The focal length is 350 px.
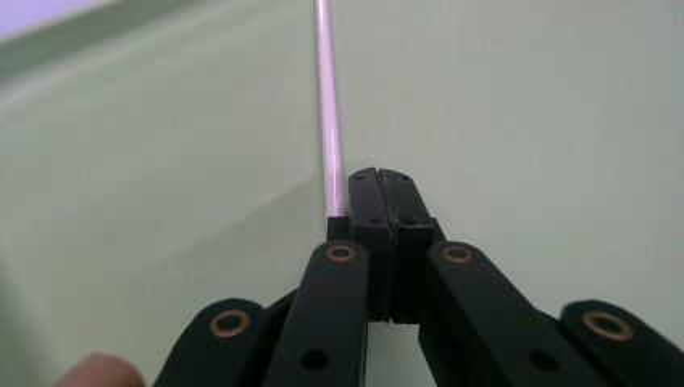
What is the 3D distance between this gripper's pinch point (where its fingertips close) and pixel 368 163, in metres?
0.017

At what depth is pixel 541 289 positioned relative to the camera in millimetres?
110

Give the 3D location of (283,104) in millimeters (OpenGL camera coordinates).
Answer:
(-19, 30, -118)

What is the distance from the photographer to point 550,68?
14.4 centimetres

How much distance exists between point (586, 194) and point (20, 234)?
0.178 metres

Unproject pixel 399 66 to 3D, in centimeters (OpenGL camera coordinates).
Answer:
(2.2, 4.7, -13.1)

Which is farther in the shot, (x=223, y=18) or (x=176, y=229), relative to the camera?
(x=223, y=18)

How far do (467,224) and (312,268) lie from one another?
6.5 cm

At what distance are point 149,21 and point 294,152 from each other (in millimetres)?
68

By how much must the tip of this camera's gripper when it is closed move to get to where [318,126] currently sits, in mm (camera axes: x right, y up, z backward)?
(-18, 29, -5)

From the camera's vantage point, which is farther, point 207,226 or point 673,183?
point 673,183

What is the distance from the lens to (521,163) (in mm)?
125

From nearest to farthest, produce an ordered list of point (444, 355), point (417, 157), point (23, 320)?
point (444, 355), point (23, 320), point (417, 157)

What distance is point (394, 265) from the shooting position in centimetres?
7.7

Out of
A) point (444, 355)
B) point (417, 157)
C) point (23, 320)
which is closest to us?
point (444, 355)

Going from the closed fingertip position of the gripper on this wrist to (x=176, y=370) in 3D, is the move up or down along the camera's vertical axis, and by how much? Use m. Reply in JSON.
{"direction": "down", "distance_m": 0.018}

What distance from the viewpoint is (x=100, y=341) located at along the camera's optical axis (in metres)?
0.087

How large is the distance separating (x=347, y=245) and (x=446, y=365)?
0.029 metres

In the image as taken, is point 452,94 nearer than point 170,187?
No

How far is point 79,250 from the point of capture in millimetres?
93

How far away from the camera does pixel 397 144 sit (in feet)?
0.393

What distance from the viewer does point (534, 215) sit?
119mm

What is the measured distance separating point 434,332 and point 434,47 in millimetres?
110

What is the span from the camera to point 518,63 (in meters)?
0.142

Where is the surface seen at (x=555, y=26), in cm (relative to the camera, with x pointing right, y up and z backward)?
(9.6, 7.4, -15.4)

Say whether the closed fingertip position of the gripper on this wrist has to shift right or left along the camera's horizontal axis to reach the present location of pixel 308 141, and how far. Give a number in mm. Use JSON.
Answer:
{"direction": "left", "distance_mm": 21}

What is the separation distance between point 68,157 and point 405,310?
10.3 cm
